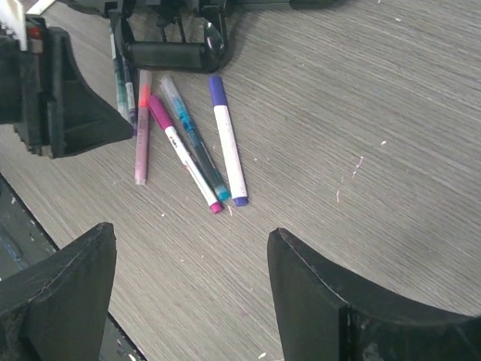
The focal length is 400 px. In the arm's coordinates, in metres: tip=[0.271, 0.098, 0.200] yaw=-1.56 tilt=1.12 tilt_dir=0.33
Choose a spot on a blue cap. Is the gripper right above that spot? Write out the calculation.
Blue cap: at (215, 81)
Where the gripper would land: (328, 241)
Offset right in the picture: about -0.091 m
Offset up in the picture: about 0.146 m
Picture right, in the arm's axes = (cos(yaw), sin(yaw)) = (cos(-1.56), sin(-1.56)) = (0.011, -1.000)
Picture up, in the arm's axes = (-sin(yaw), cos(yaw)) = (1.000, 0.011)
Move = offset right * picture right + offset up * picture up = -0.091 * (0.011, -1.000) + 0.146 * (1.000, 0.011) = (0.145, 0.093) m
New position = tip + move = (0.271, 0.098) + (0.145, 0.093) = (0.416, 0.191) m
Distance to move = sqrt(0.145^2 + 0.093^2) = 0.172 m
Lined up (within 0.02 m)? 0.172 >= 0.02, so no
